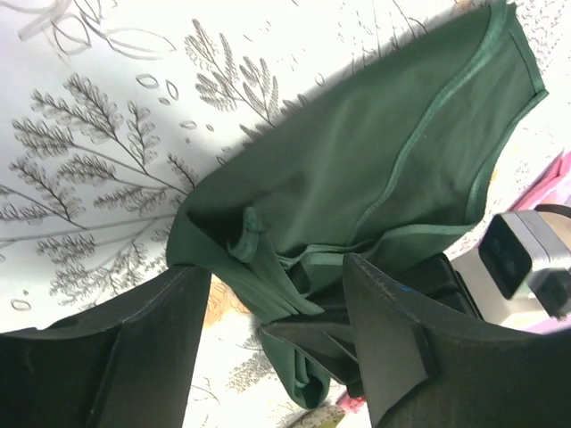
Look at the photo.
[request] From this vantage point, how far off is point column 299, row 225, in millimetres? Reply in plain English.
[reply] From the viewpoint of this photo, point column 299, row 225 is 187 millimetres away.
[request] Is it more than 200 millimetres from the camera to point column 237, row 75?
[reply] No
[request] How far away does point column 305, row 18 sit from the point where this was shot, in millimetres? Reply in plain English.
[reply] The distance between the lens and point column 305, row 18 is 133 millimetres.
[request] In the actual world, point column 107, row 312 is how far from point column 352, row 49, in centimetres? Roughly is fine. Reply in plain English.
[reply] The actual distance between point column 107, row 312 and point column 352, row 49 is close to 14 centimetres.
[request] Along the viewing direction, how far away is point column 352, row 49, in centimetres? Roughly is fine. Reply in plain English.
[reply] Point column 352, row 49 appears at a camera distance of 16 centimetres.
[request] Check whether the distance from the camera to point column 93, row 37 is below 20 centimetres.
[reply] Yes
